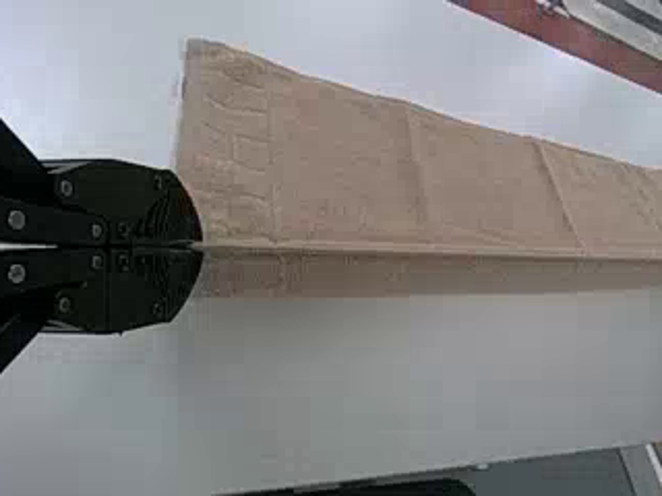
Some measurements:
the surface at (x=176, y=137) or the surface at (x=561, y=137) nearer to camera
the surface at (x=176, y=137)
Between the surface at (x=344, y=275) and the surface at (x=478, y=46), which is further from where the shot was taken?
the surface at (x=478, y=46)
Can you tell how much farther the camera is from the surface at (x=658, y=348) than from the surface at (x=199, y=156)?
5.1 inches
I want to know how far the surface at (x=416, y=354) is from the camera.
14.4 inches
